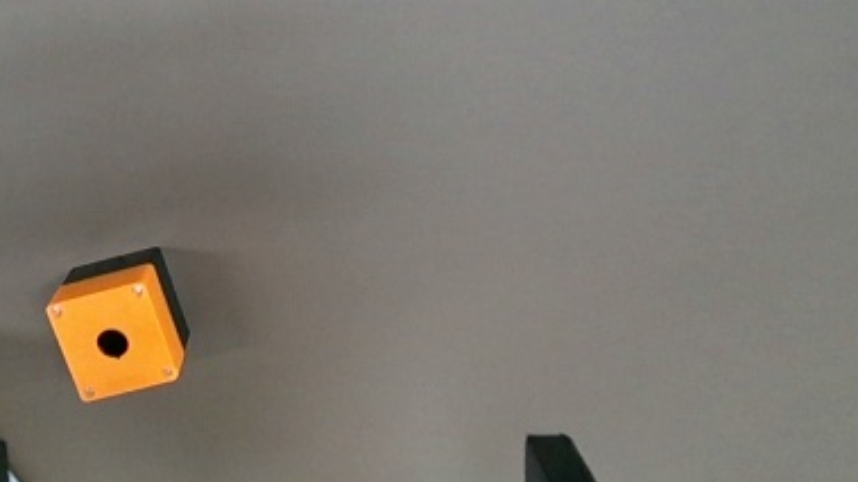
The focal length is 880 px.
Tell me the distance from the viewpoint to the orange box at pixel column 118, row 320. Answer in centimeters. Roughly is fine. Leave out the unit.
59

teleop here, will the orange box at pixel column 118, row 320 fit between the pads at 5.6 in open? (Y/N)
Y

